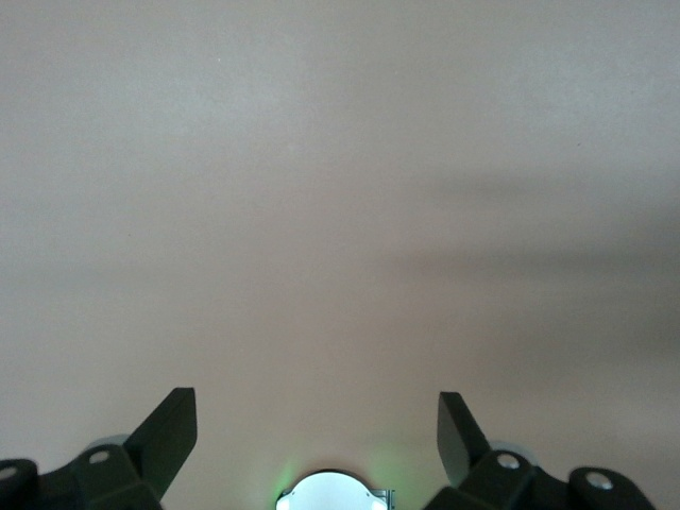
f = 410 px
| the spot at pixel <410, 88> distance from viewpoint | 51.0 cm. |
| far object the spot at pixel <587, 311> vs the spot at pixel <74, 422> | The spot at pixel <74, 422>. |
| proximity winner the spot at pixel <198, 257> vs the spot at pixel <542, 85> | The spot at pixel <542, 85>. |
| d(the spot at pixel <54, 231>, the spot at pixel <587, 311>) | 76.5 cm. |
